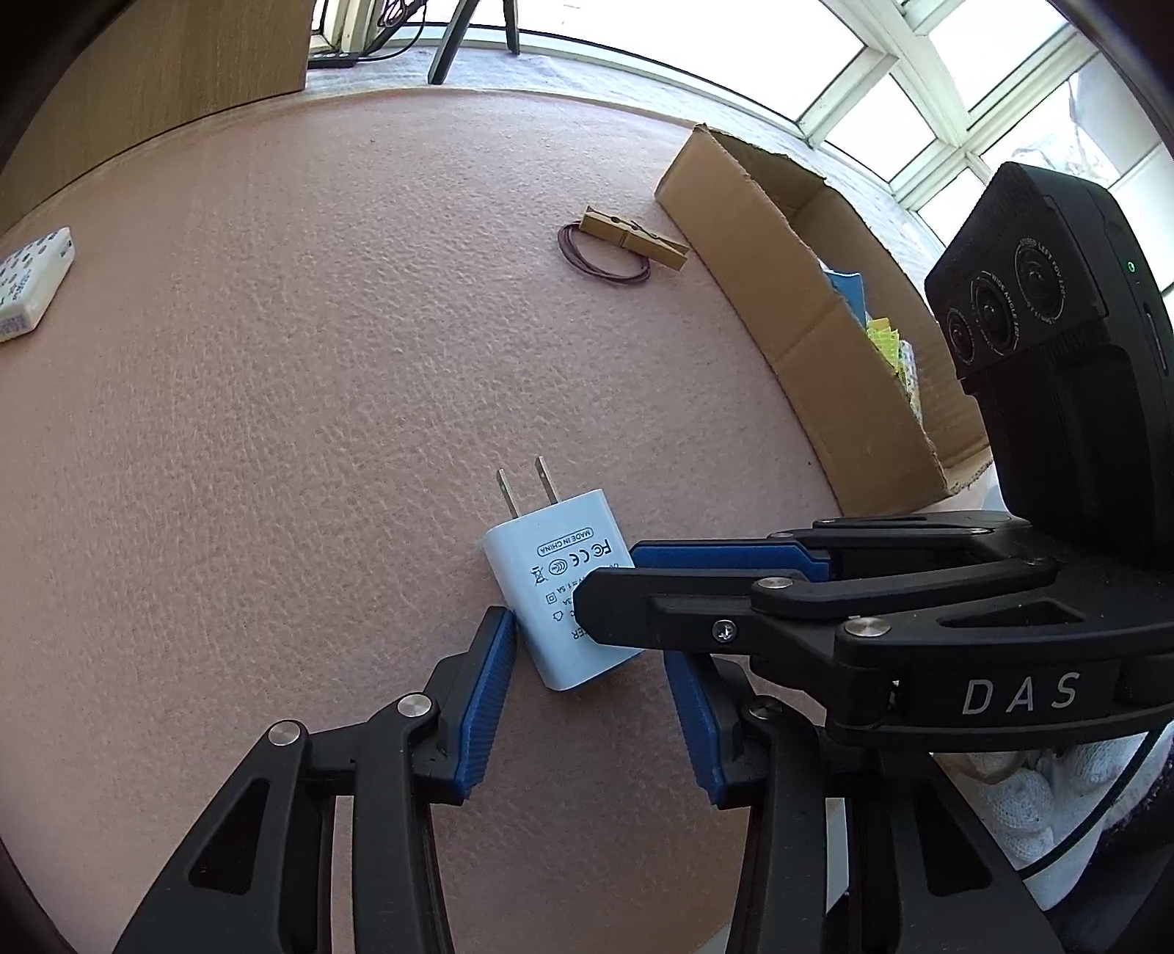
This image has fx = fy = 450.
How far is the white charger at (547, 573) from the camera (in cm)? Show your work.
Actual size ~ 3.5 cm
Endpoints: (503, 592), (623, 541)
Size in pixels = sqrt((623 - 503)**2 + (592 - 541)**2) = 130 px
Distance = focal length * actual size / size in pixels = 450 * 3.5 / 130 = 12.1 cm
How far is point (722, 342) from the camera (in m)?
0.219
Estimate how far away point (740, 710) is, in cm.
7.5
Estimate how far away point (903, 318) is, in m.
0.273
